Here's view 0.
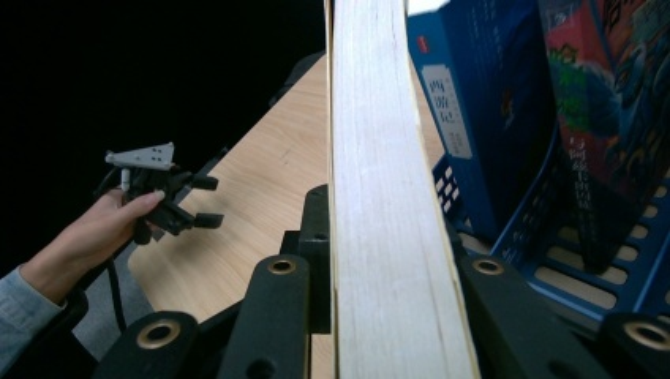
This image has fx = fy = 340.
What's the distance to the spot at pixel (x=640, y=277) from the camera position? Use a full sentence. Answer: From the viewpoint of this photo, the spot at pixel (x=640, y=277) is 272 mm away.
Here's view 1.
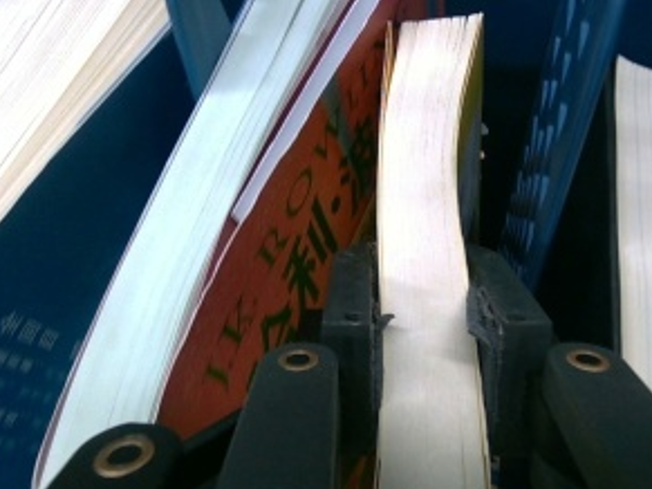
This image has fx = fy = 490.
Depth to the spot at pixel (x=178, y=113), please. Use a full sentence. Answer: The spot at pixel (x=178, y=113) appears at a camera distance of 140 mm.
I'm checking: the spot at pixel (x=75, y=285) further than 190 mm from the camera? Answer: No.
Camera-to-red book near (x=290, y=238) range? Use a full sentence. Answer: The image puts the red book near (x=290, y=238) at a depth of 113 mm.
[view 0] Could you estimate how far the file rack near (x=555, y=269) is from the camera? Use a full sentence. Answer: The camera is separated from the file rack near (x=555, y=269) by 302 mm.
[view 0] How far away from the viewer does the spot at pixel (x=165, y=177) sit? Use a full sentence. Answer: The distance between the lens and the spot at pixel (x=165, y=177) is 491 mm.
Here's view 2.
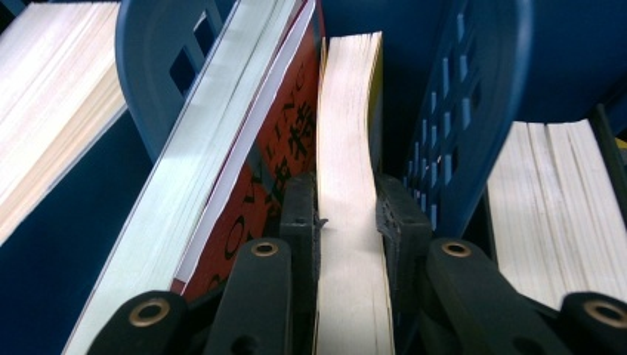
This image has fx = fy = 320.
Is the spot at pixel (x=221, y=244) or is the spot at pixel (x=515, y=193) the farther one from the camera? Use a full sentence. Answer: Measured from the camera, the farther of the spot at pixel (x=221, y=244) and the spot at pixel (x=515, y=193) is the spot at pixel (x=515, y=193).
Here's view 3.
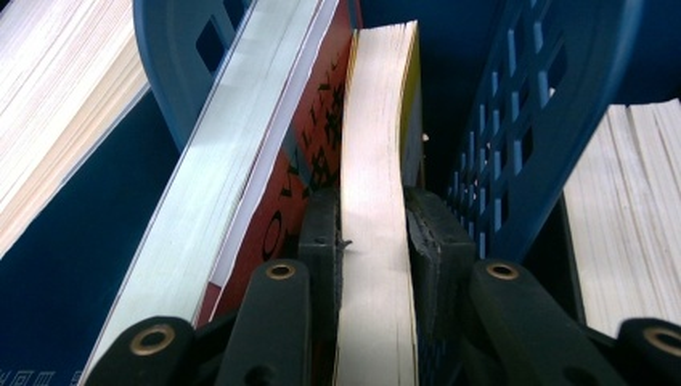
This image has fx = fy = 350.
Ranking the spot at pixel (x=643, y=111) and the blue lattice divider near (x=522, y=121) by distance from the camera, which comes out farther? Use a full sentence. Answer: From the camera's viewpoint, the farther of the spot at pixel (x=643, y=111) and the blue lattice divider near (x=522, y=121) is the spot at pixel (x=643, y=111).
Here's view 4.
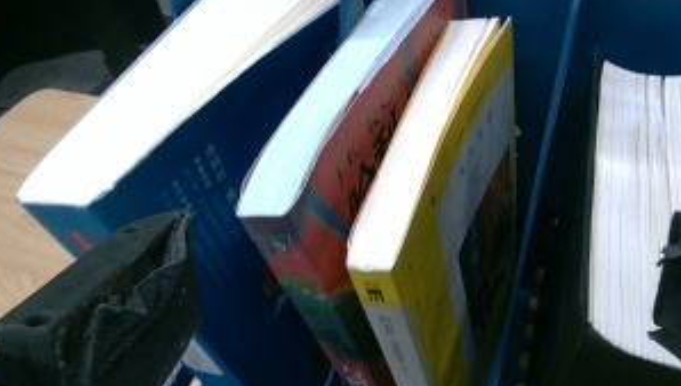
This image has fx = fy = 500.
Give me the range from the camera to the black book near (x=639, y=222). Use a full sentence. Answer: The distance between the lens and the black book near (x=639, y=222) is 155 mm.
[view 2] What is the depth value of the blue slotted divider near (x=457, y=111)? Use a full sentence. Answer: The blue slotted divider near (x=457, y=111) appears at a camera distance of 95 mm.
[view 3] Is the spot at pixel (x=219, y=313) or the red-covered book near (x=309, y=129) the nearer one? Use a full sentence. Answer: Comparing the spot at pixel (x=219, y=313) with the red-covered book near (x=309, y=129), the nearer to the camera is the spot at pixel (x=219, y=313).
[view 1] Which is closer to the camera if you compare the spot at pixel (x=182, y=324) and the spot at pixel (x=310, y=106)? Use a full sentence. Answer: Weighing the spot at pixel (x=182, y=324) against the spot at pixel (x=310, y=106) for camera distance, the nearer is the spot at pixel (x=182, y=324).
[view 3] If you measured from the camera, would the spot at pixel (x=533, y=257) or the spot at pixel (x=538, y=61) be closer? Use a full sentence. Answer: In the comparison between the spot at pixel (x=533, y=257) and the spot at pixel (x=538, y=61), the closer to the camera is the spot at pixel (x=538, y=61).
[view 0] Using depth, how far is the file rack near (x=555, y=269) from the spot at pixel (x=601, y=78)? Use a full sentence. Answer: The distance from the file rack near (x=555, y=269) to the spot at pixel (x=601, y=78) is 182 mm.
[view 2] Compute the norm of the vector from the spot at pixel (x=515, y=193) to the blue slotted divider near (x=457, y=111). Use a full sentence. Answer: As the crow flies, the spot at pixel (x=515, y=193) to the blue slotted divider near (x=457, y=111) is 39 mm.
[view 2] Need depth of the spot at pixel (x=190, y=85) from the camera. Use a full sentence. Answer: From where the picture was taken, the spot at pixel (x=190, y=85) is about 101 mm away.
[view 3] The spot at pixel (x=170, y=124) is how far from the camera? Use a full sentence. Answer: The spot at pixel (x=170, y=124) has a depth from the camera of 79 mm.
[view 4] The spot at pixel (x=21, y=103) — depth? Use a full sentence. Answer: The depth of the spot at pixel (x=21, y=103) is 657 mm.
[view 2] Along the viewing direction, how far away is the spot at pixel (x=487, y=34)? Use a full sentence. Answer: The camera depth at the spot at pixel (x=487, y=34) is 76 mm.
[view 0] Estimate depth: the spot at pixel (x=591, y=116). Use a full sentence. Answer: The estimated depth of the spot at pixel (x=591, y=116) from the camera is 191 mm.
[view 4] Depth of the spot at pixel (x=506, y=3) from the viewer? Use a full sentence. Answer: Seen from the camera, the spot at pixel (x=506, y=3) lies at a depth of 245 mm.
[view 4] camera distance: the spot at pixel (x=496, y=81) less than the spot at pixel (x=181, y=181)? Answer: No.
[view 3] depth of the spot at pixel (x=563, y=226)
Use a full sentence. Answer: The range from the camera to the spot at pixel (x=563, y=226) is 96 mm.
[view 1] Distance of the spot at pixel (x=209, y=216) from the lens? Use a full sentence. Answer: Seen from the camera, the spot at pixel (x=209, y=216) lies at a depth of 99 mm.
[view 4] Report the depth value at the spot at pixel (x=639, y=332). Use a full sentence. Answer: The spot at pixel (x=639, y=332) sits 128 mm from the camera.
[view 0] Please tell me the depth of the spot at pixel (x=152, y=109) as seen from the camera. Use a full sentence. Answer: The spot at pixel (x=152, y=109) lies at roughly 1374 mm from the camera.
